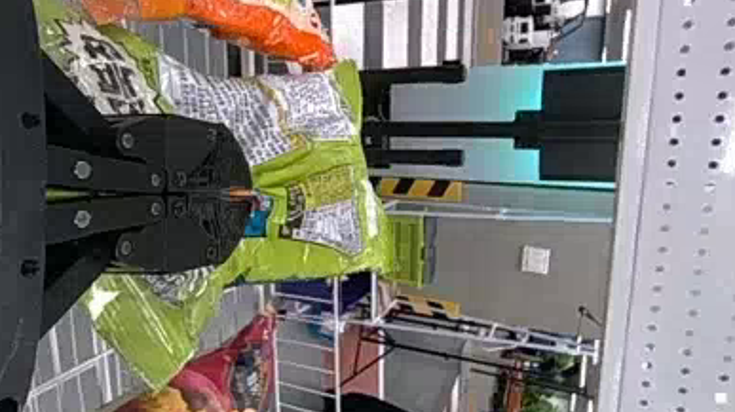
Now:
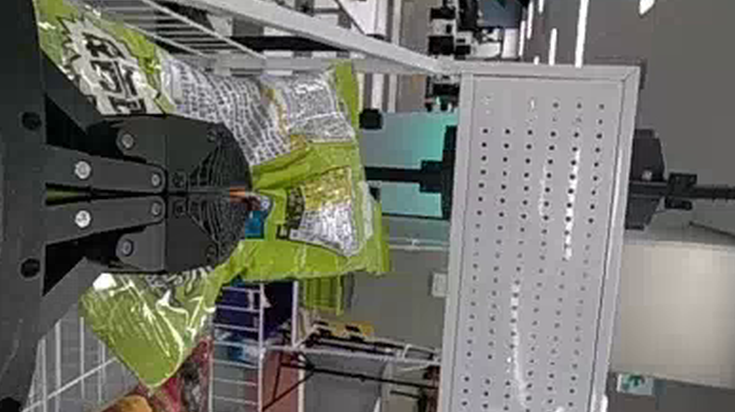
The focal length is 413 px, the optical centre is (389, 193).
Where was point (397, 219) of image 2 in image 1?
[482, 186]
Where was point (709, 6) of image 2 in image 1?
out of view
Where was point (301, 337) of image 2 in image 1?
[380, 311]
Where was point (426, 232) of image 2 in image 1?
[517, 201]
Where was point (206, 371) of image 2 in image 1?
[267, 352]
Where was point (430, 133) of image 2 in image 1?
[520, 84]
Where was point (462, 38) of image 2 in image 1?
out of view
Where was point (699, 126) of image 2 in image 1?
out of view
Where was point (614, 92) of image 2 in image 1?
out of view
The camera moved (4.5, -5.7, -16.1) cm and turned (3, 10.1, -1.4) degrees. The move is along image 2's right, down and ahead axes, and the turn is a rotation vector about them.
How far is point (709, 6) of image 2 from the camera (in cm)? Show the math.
Match in image 1: out of view, so can't triangulate
Estimated depth: about 246.7 cm
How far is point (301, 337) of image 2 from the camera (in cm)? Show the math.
Match in image 1: (380, 311)
Lens distortion: small
Without the rotation = (380, 311) rotated by (-3, -10.1, 1.4) degrees = (302, 336)
Shift in x = 302 - 301 = 1 px, too small to triangulate
Estimated depth: about 206.7 cm
